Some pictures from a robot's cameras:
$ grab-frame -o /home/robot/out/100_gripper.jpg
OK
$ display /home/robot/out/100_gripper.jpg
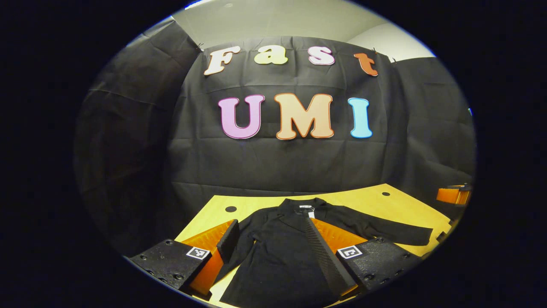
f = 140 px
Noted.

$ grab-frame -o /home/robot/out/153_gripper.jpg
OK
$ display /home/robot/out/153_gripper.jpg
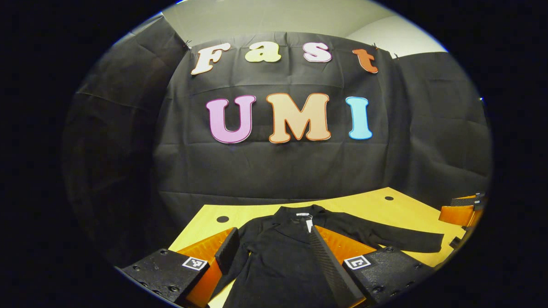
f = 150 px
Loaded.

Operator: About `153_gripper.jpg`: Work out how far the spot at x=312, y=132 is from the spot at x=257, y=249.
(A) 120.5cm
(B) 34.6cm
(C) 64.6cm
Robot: C
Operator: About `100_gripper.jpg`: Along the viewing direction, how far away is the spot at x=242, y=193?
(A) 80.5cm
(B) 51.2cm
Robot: A
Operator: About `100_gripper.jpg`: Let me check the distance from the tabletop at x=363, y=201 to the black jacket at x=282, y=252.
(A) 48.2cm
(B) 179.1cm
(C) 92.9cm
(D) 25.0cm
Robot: A
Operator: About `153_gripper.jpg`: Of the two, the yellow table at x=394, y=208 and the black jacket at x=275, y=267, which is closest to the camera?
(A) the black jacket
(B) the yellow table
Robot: A
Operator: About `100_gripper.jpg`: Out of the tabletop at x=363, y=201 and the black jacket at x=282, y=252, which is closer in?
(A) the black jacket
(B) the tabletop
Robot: A
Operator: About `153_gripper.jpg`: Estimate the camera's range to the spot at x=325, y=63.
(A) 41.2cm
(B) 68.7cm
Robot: B
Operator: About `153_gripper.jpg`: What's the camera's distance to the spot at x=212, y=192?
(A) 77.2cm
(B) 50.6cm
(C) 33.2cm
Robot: A
